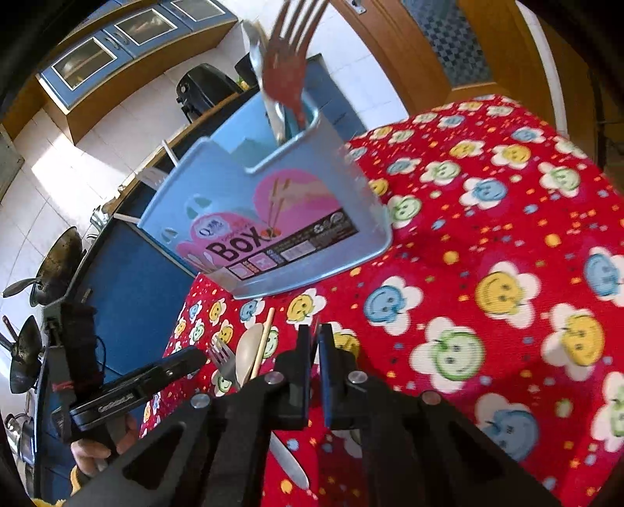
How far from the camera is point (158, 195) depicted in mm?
147

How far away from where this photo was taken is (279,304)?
0.216 m

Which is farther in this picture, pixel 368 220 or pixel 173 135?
pixel 173 135

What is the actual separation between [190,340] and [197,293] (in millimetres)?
101

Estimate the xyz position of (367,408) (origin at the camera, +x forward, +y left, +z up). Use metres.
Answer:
(0.065, -0.017, -0.044)

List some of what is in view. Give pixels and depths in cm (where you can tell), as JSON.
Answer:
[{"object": "fork", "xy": [293, 59]}, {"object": "box", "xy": [273, 203], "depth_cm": 14.8}]

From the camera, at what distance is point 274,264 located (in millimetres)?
196

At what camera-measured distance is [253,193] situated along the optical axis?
142mm

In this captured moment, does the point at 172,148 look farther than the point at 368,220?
Yes

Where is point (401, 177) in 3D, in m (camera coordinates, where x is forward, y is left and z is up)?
(0.216, -0.089, 0.094)

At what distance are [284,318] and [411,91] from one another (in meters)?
1.321

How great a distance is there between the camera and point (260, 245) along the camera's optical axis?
17.9cm

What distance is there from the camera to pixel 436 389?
0.097 meters

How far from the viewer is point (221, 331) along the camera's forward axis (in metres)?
0.250

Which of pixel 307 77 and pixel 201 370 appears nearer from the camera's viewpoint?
pixel 201 370

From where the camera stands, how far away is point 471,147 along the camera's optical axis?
0.576 feet

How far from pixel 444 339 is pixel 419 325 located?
1.8 cm

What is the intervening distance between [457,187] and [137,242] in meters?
0.696
